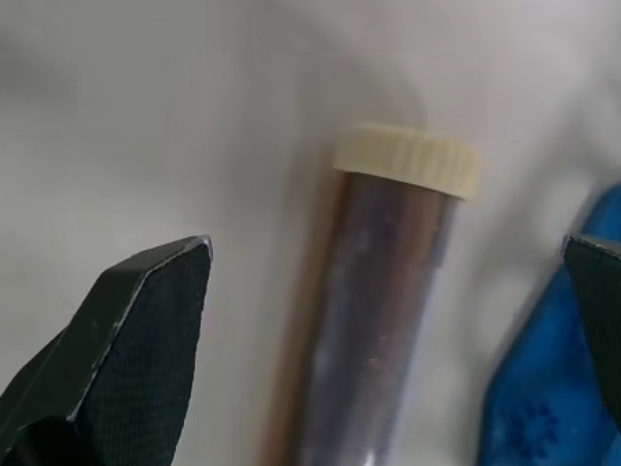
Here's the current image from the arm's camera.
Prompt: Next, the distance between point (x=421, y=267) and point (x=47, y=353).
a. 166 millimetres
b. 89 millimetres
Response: b

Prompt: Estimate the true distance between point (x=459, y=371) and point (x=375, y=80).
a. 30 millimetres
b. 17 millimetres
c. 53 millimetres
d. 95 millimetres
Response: d

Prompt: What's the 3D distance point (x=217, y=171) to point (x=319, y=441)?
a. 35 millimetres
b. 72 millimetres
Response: b

